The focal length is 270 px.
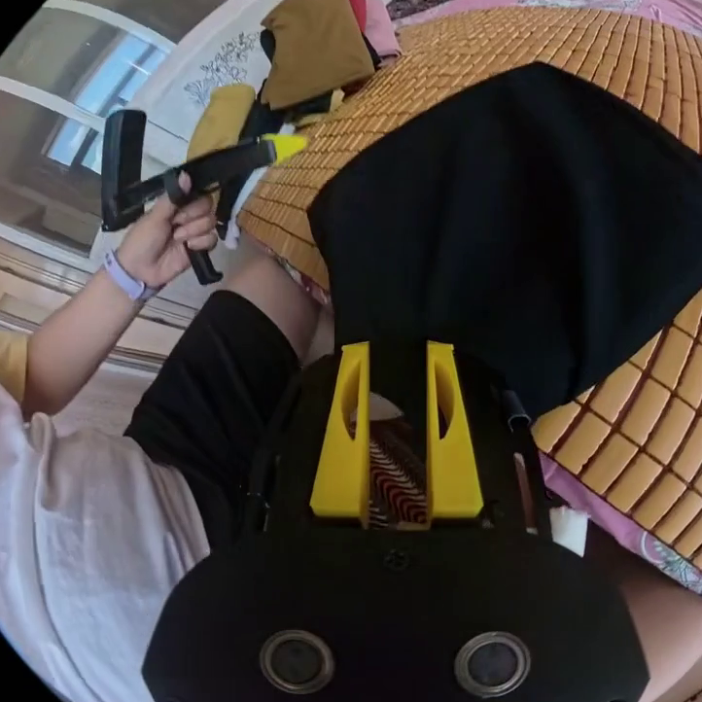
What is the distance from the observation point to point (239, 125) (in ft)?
1.58

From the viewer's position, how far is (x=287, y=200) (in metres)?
0.43

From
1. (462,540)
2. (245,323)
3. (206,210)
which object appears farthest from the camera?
(245,323)

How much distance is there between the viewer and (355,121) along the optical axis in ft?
1.24

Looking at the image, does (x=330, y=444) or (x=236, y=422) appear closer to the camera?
(x=330, y=444)

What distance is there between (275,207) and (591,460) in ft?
1.83

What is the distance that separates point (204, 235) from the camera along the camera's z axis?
0.25 m

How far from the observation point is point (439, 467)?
0.07 meters

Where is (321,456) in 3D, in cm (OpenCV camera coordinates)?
(-0.9, 2.9, 7.3)

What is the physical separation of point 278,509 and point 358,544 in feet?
0.08

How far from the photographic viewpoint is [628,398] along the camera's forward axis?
10.5cm

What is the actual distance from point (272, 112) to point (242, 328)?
546 millimetres

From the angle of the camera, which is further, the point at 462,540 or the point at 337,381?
the point at 337,381

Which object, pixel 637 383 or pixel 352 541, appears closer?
pixel 352 541

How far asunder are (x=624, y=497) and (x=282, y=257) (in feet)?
1.50

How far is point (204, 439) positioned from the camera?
10.16 inches

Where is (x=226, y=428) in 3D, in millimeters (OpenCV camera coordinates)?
(-137, 82, 278)

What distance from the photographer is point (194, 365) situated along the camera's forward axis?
11.79 inches

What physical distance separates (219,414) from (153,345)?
211.9 cm

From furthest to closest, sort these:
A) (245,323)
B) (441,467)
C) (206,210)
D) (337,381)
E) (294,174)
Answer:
(294,174) → (245,323) → (206,210) → (337,381) → (441,467)

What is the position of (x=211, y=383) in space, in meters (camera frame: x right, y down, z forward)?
(-0.160, 0.037, 0.294)

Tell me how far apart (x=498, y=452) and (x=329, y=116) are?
2.207 feet

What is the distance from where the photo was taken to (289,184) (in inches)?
17.98
